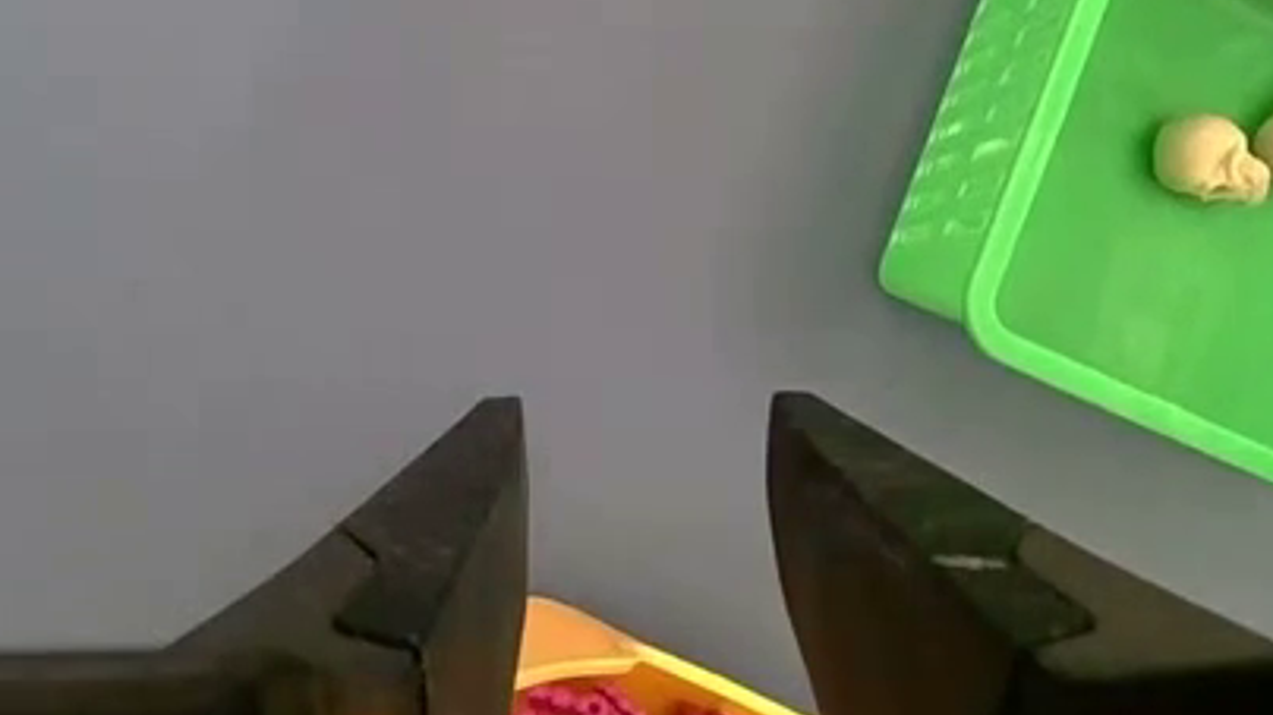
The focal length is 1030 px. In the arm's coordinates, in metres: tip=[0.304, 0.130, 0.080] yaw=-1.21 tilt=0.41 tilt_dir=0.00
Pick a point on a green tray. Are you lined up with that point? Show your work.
Green tray: pixel (1249, 291)
Going straight down, the gripper lands at: (531, 403)
Error right in the picture: about 0.156 m
Error up in the picture: about 0.023 m
Picture right, in the arm's axes = (cos(yaw), sin(yaw)) = (cos(-1.21), sin(-1.21)) = (0.353, -0.936)
Picture up, in the arm's axes = (-sin(yaw), cos(yaw)) = (0.936, 0.353)
Move = error right * picture right + error up * picture up = 0.156 * (0.353, -0.936) + 0.023 * (0.936, 0.353) = (0.077, -0.138) m
Target = tip + move = (0.304, 0.130) + (0.077, -0.138) = (0.381, -0.008) m
Length of the move = sqrt(0.077^2 + (-0.138)^2) = 0.158 m
Lined up (within 0.02 m)? 0.158 >= 0.02, so no
